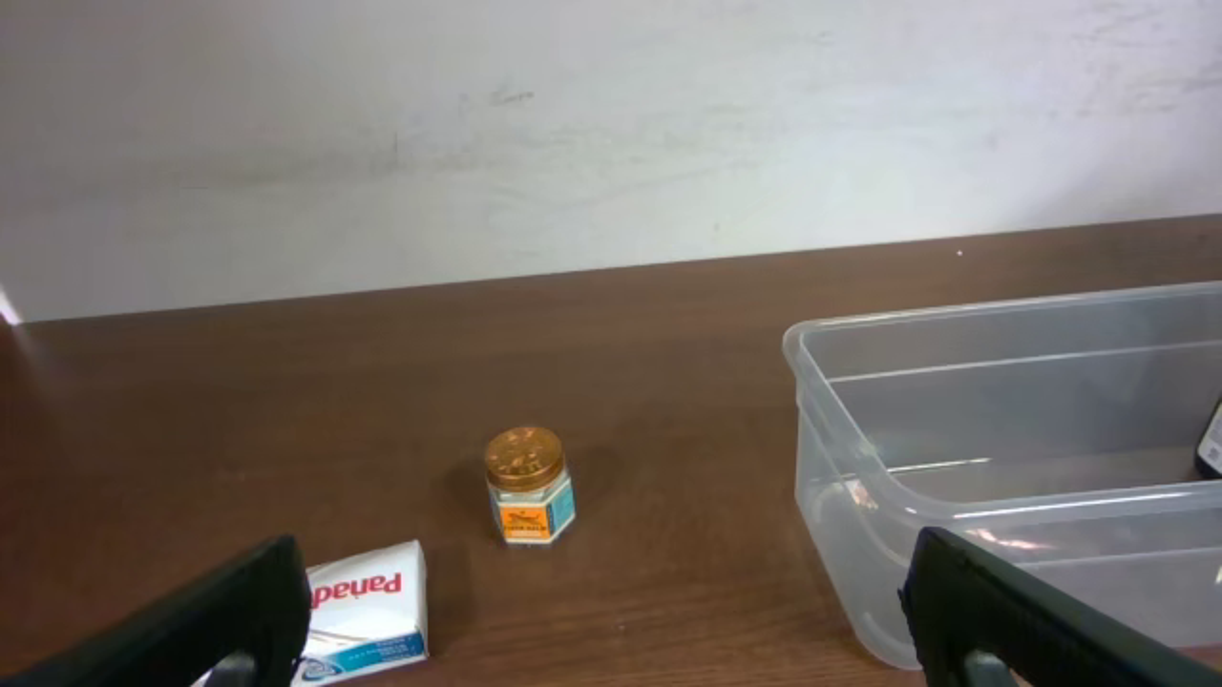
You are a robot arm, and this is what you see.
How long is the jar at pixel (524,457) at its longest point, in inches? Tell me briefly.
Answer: 2.3 inches, roughly.
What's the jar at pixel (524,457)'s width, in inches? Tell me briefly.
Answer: Maybe 1.5 inches.
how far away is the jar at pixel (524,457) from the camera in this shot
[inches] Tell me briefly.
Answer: About 11.7 inches from the camera.
